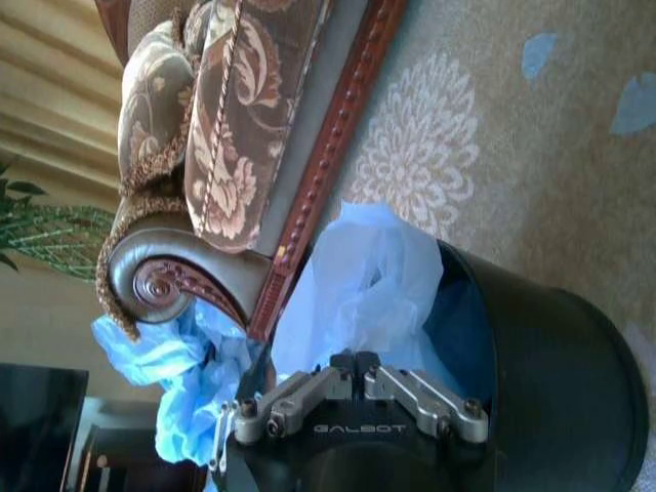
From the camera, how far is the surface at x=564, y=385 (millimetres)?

312 millimetres

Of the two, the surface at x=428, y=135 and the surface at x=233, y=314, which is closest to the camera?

The surface at x=428, y=135

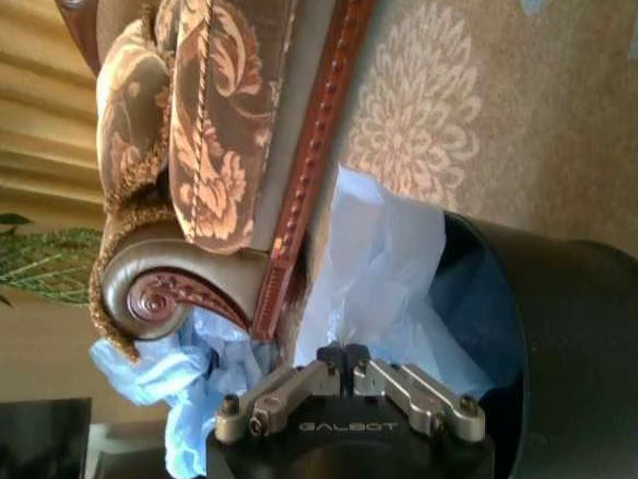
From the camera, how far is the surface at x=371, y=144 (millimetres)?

906 millimetres

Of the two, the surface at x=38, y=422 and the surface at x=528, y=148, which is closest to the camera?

The surface at x=528, y=148

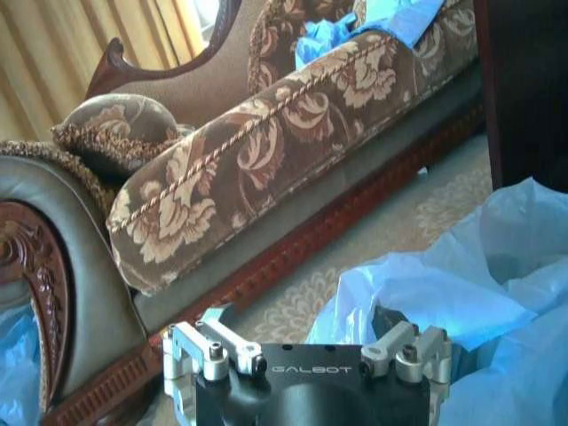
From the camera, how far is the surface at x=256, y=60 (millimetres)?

1361 millimetres

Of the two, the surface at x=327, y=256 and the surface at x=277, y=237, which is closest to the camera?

The surface at x=277, y=237

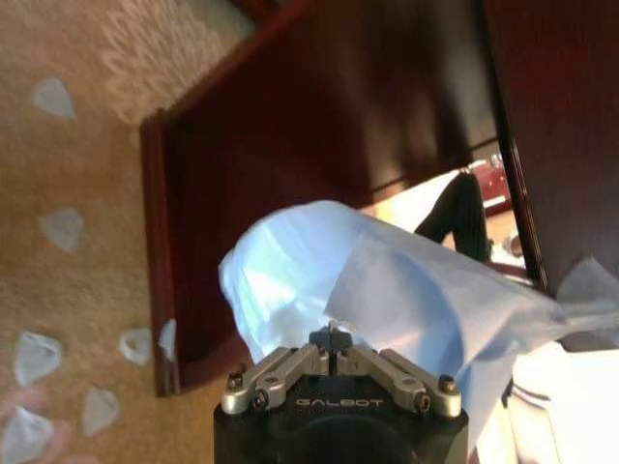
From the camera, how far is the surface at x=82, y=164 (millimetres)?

585 millimetres

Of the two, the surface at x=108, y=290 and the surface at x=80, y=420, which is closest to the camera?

The surface at x=80, y=420

